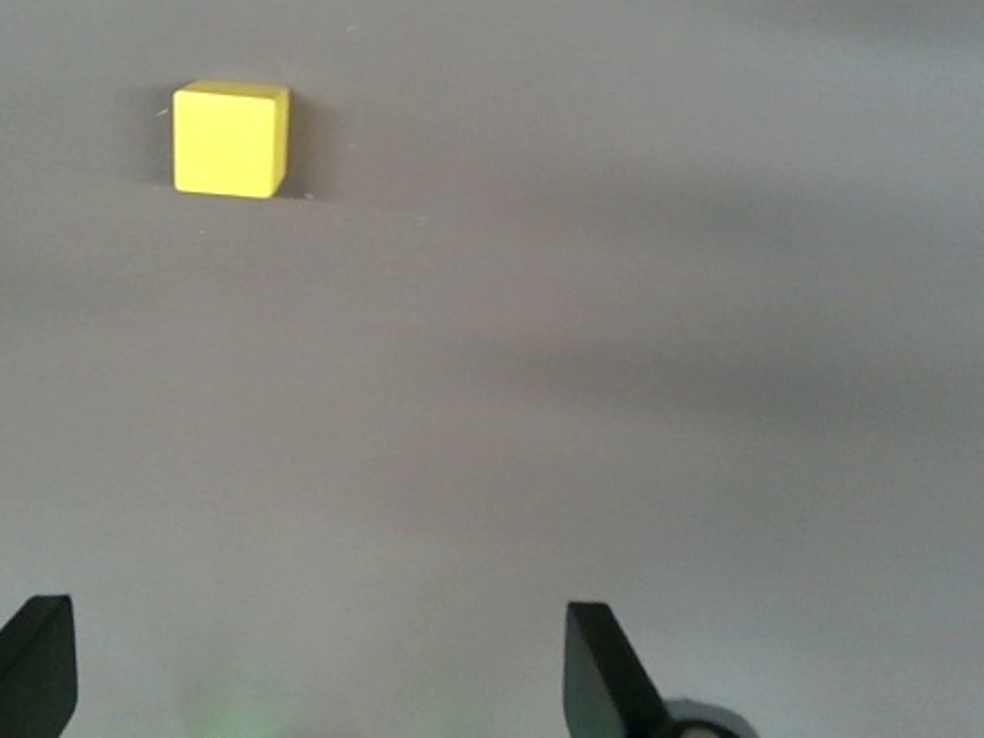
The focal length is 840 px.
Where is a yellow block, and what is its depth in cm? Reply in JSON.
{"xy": [227, 121], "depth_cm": 40.3}
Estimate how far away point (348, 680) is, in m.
0.608
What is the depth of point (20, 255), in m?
0.488
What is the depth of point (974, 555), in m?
0.546
